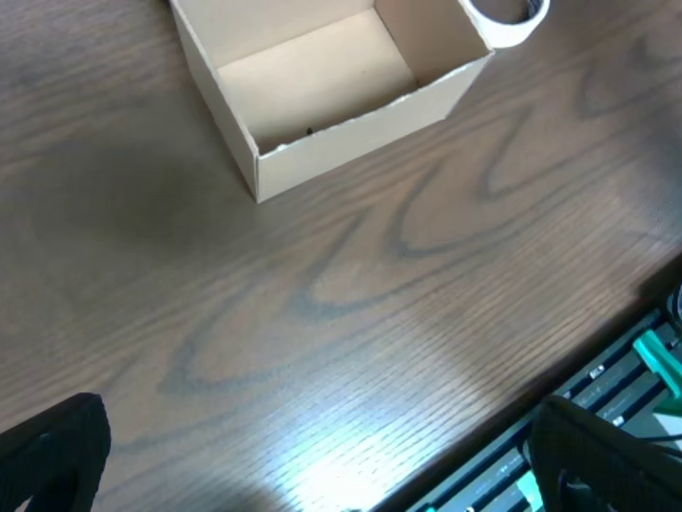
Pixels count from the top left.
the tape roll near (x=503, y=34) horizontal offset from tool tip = right 174 millimeters
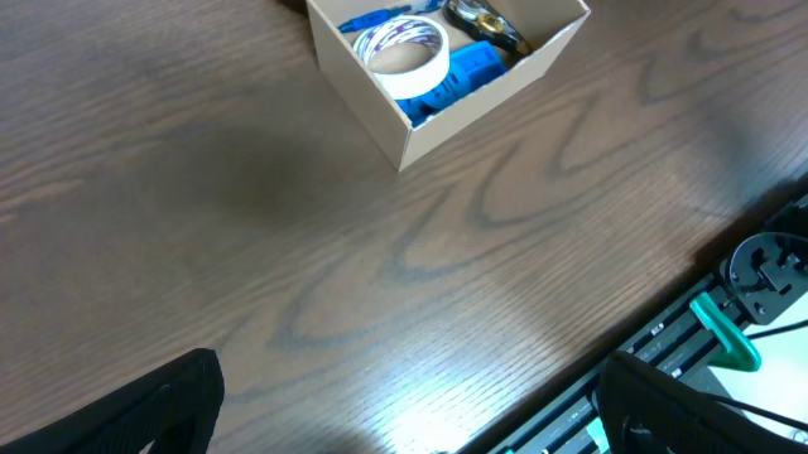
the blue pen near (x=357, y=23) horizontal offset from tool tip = left 46 millimeters
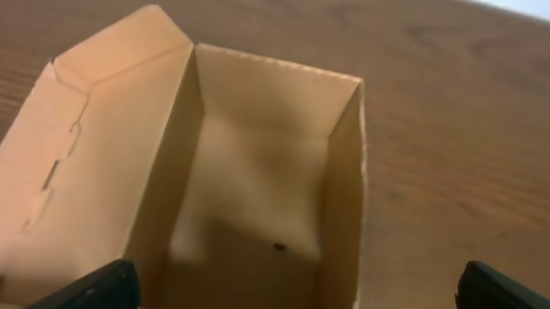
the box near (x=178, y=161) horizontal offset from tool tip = left 95 millimeters
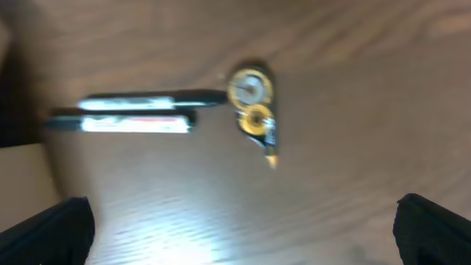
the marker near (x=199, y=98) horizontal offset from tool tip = left 39 millimeters
